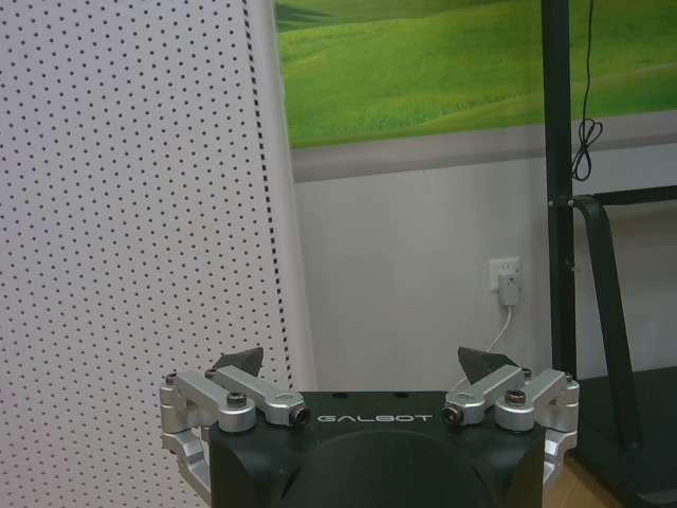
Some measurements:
Input: Give me the depth of the tall white perforated cabinet located at (128, 212).
Output: I'd estimate 21.4 inches.
Input: Guess how far the spot at pixel (458, 169) is from the lens.
Output: 42.4 inches from the camera.
Input: how far is it the spot at pixel (458, 169) to the tall white perforated cabinet located at (128, 212)
Output: About 31.9 inches apart.
Input: Hey, which is nearer the camera, the spot at pixel (21, 402) or the spot at pixel (523, 165)?
Output: Should be the spot at pixel (21, 402).
Input: The spot at pixel (364, 235) further away than the spot at pixel (114, 386)?
Output: yes
Input: I want to know how far the spot at pixel (114, 386) is from the spot at pixel (334, 327).
Output: Around 24.7 inches.
Input: Range to the spot at pixel (334, 327)?
Output: About 44.3 inches.
